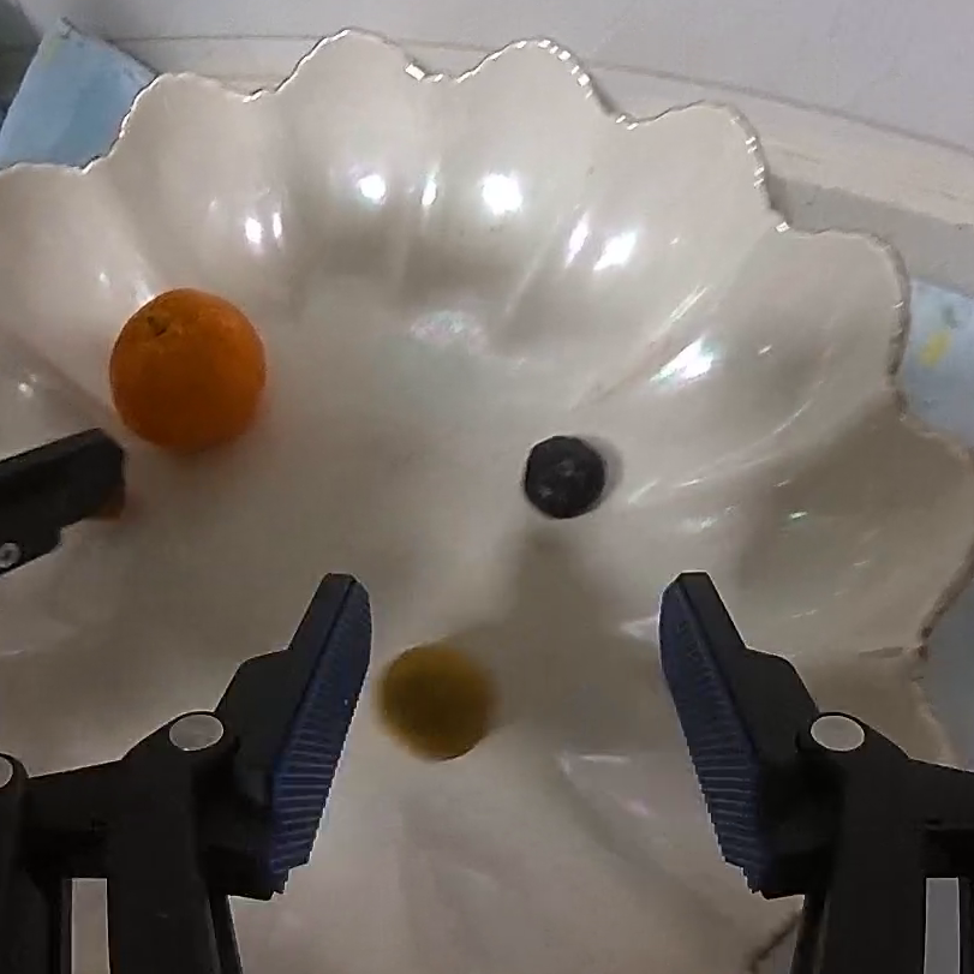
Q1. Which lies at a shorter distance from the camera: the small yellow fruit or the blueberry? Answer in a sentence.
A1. That would be the small yellow fruit.

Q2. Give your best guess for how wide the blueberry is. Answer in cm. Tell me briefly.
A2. Close to 2.3 cm.

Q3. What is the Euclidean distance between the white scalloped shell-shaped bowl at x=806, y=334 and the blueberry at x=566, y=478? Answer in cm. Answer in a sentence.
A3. That's roughly 7.0 cm.

